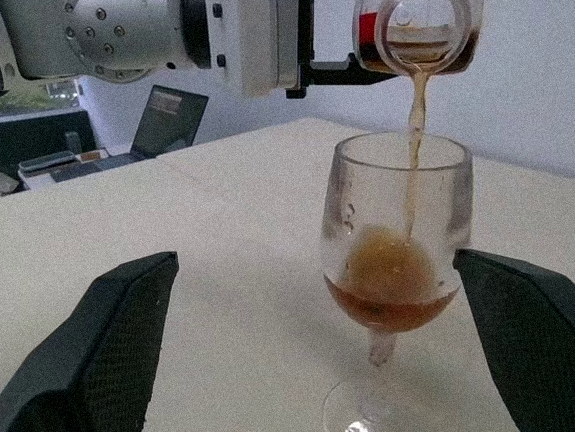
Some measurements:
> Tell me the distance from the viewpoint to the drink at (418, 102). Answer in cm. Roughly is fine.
Approximately 18 cm.
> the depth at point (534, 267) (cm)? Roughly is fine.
Looks like 8 cm.
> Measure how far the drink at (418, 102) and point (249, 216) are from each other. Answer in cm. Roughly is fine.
approx 36 cm
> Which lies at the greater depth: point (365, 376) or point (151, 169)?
point (151, 169)
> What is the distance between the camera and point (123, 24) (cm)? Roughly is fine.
22 cm from the camera.
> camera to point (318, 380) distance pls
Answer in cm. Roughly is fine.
Close to 29 cm.
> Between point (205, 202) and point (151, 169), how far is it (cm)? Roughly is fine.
Around 20 cm, point to point.
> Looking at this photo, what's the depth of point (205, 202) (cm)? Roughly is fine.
About 58 cm.
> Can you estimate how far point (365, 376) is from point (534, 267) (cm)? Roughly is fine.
Approximately 23 cm.
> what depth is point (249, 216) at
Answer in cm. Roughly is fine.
Depth: 53 cm.
